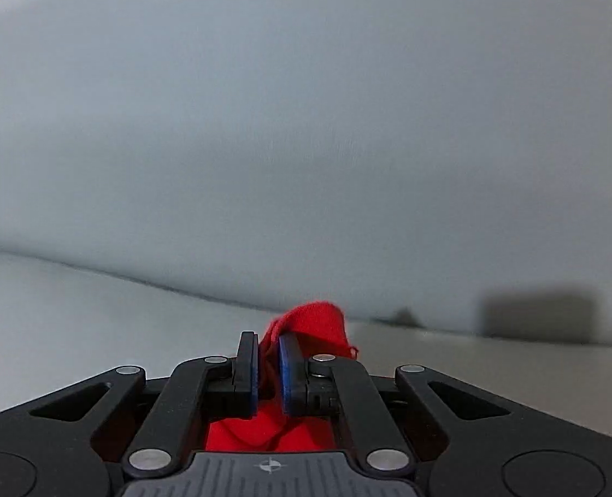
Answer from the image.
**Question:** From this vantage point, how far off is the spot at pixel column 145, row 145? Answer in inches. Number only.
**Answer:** 11.3

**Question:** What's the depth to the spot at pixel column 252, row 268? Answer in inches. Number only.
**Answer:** 11.8

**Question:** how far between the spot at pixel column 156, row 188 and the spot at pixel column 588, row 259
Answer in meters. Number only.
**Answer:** 0.330

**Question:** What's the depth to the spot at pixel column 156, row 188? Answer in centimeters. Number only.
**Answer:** 29.7

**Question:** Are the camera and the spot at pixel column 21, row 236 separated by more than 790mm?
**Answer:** no

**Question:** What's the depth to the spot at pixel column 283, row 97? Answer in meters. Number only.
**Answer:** 0.252

